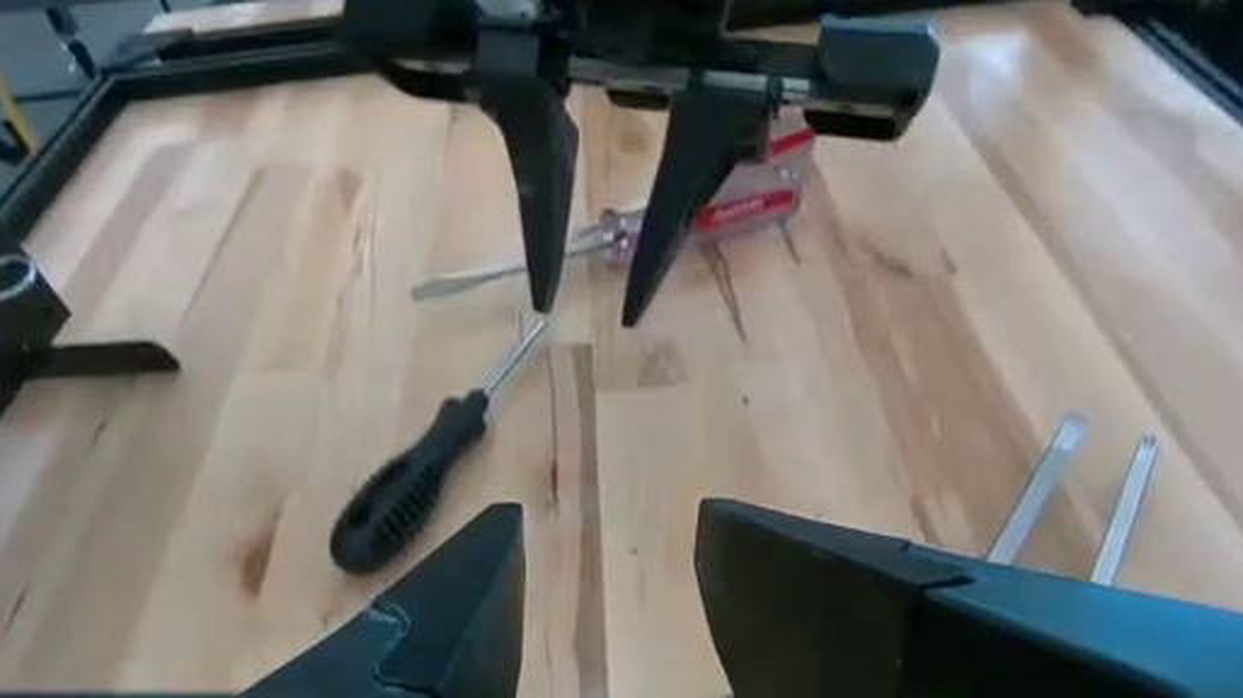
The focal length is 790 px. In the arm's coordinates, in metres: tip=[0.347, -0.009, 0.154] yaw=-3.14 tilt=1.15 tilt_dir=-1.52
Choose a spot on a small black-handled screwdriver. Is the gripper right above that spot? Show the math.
Small black-handled screwdriver: at (415, 483)
Going straight down, the gripper lands: below the image
Offset right in the image ≈ -0.077 m
Offset up in the image ≈ 0.130 m
Image right, in the arm's axes = (cos(yaw), sin(yaw)) = (cos(-3.14), sin(-3.14)) = (-1.000, -0.002)
Image up, in the arm's axes = (-sin(yaw), cos(yaw)) = (0.002, -1.000)
Move = offset right × image right + offset up × image up = -0.077 × (-1.000, -0.002) + 0.130 × (0.002, -1.000) = (0.077, -0.130) m
Target = tip + move = (0.347, -0.009) + (0.077, -0.130) = (0.424, -0.139) m
Length of the move = √(0.077² + (-0.130)²) = 0.151 m
Lined up (within 0.02 m)? 0.151 ≥ 0.02, so no
